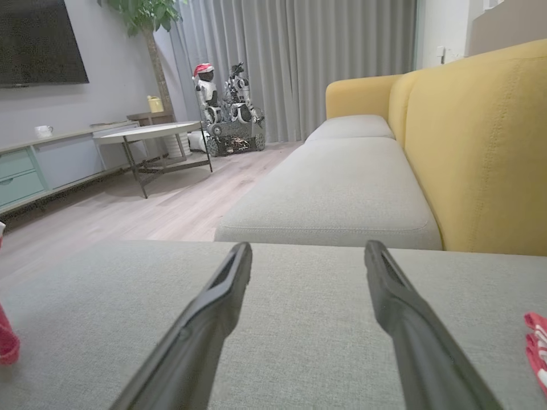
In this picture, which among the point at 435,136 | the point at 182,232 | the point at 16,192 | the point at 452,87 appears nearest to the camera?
the point at 452,87

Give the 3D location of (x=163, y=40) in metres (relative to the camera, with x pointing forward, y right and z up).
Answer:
(3.820, -1.374, 2.071)

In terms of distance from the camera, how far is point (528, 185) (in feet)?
1.391

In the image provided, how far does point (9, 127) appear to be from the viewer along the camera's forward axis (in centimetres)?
223.6

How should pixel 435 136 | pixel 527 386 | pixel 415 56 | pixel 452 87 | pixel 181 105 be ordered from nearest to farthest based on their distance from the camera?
pixel 527 386 < pixel 452 87 < pixel 435 136 < pixel 415 56 < pixel 181 105

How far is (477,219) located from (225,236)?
561mm

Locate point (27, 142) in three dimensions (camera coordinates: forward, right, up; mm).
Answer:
(1980, -1605, 404)

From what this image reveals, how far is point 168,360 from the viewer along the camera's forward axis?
0.061 metres

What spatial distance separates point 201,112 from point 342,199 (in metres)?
3.611

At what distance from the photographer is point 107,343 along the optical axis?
334mm

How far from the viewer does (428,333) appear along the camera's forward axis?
6.3 centimetres

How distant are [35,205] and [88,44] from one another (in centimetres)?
158.2

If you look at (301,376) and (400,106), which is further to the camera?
(400,106)

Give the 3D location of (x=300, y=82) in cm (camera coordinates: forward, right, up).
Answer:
(369.8, 35.2, 157.0)

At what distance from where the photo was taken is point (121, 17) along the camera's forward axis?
3.221 m

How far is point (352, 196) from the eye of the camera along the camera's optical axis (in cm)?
71.7

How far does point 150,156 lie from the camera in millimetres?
3376

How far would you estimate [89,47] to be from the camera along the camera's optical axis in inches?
112.73

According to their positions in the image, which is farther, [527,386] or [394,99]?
[394,99]

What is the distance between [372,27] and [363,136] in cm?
238.9

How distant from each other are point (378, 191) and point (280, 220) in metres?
0.276

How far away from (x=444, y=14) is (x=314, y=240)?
218.6 cm

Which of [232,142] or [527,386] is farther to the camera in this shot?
[232,142]
